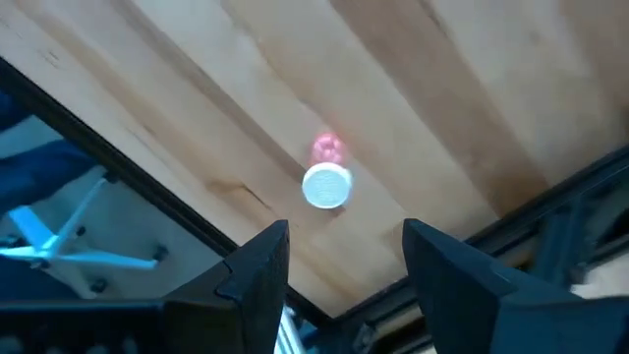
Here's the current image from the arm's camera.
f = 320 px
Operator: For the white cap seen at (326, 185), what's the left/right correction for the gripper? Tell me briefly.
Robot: 0.7 cm to the left.
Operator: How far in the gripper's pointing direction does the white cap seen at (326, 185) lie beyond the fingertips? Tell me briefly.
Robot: The white cap seen at (326, 185): 7.4 cm.
